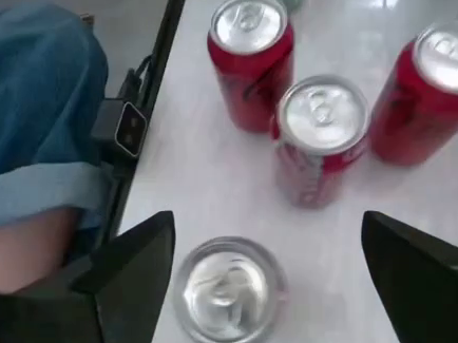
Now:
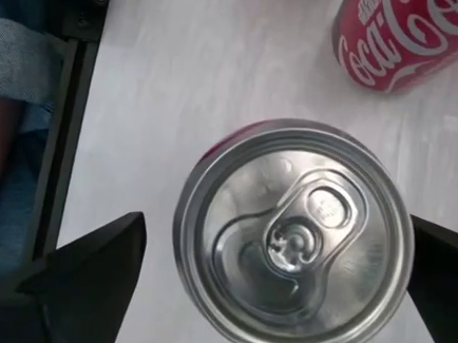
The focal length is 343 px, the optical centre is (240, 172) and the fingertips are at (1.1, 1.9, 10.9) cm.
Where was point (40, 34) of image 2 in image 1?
[100, 169]
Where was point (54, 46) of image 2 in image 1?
[108, 176]
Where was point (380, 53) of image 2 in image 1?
[293, 188]
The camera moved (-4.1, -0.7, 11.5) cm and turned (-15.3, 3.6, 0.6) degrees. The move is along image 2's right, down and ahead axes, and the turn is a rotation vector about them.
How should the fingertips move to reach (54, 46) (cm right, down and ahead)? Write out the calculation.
Same point in image 1: (108, 176)
Lens distortion: small
With the camera's turn undone = (108, 176) rotated by (15.3, -3.6, -0.6) degrees = (77, 83)
Shift in y = 83 - 46 = 37 px
Pixels from centre = 83 - 172 = -89 px
Depth = (focal length · move down - pixels from centre · move ahead) / shift = (343 · (-0.7) - (-89) · 11.5) / 37 = (-240.1 - (-1023.5)) / 37 = 783.4 / 37 = 21.2 cm
Right of the camera ≈ -11.7 cm
Down from the camera ≈ -7.8 cm
From the fingertips = (right, down, depth) - fingertips = (-11.7, -7.8, 21.2) - (1.1, 1.9, 10.9) = (-12.8, -9.7, 10.3) cm
Would closing now pinch that exact spot? no
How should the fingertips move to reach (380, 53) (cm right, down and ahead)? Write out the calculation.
Same point in image 1: (293, 188)
Lens distortion: small
With the camera's turn undone = (293, 188) rotated by (15.3, -3.6, -0.6) degrees = (272, 95)
Shift in x = 272 - 380 = -108 px
Pixels from centre = 272 - 240 = 32 px
Depth = (focal length · move right - pixels from centre · move ahead) / shift = (343 · (-4.1) - 32 · 11.5) / (-108) = (-1406.3 - 368) / (-108) = -1774.3 / (-108) = 16.4 cm
Right of the camera = (x - centre x) · depth / focal length = (380 - 240) · 16.4 / 343 = 6.7 cm
Down from the camera = (y - centre y) · depth / focal length = (53 - 172) · 16.4 / 343 = -5.7 cm
From the fingertips = (right, down, depth) - fingertips = (6.7, -5.7, 16.4) - (1.1, 1.9, 10.9) = (5.6, -7.6, 5.5) cm
Would closing now pinch that exact spot? no
